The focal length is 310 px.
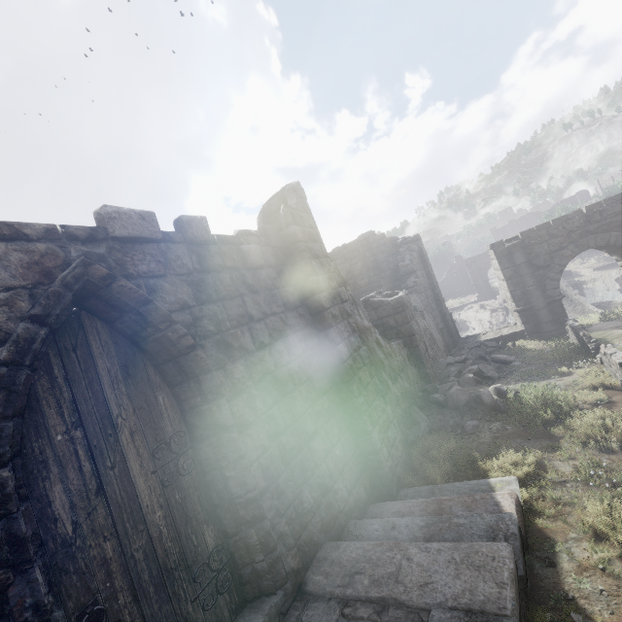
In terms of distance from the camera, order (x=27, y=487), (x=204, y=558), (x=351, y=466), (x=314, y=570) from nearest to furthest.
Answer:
(x=27, y=487), (x=204, y=558), (x=314, y=570), (x=351, y=466)

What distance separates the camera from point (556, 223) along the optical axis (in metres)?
15.5

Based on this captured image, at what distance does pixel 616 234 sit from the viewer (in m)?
14.6

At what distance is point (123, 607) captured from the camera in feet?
8.86

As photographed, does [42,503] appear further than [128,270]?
No

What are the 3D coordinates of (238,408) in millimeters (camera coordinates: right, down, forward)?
(-919, 1239, 3945)

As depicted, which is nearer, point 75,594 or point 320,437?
point 75,594

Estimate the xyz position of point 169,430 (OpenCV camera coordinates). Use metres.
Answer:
(-1.57, 1.32, 3.46)

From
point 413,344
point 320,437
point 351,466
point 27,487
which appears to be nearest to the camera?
point 27,487

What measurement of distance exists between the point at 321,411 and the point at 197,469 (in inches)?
91.9

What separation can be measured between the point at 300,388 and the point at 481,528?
9.85 feet

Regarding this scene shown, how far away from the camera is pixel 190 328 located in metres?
3.72

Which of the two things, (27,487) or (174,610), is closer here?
(27,487)

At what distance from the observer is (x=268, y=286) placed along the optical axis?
532 cm

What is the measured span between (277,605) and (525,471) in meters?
4.51

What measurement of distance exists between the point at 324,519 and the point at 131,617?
2596 mm

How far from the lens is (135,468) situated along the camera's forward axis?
3.06m

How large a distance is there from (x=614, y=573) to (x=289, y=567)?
12.0 ft

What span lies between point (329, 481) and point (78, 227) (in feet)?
15.7

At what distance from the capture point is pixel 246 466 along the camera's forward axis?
3.73 metres

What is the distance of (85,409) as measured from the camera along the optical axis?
2.86 metres

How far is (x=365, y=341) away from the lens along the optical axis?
792 cm

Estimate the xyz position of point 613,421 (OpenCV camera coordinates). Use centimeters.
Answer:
(579, 211, 595)
